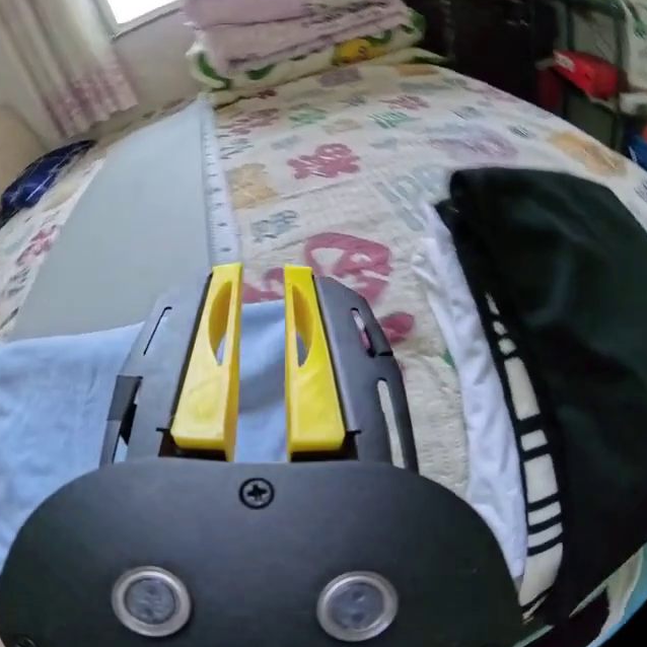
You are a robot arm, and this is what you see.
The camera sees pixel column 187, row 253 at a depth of 44.1 cm.
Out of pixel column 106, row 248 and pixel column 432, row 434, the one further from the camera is pixel column 106, row 248.
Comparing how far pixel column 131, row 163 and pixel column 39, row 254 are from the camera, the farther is pixel column 131, row 163.
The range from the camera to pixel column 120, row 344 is 31.1 cm.
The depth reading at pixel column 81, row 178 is 89.4 cm.
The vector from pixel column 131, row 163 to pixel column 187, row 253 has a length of 75.9 cm.
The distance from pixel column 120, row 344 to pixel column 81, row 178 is 124.9 cm.
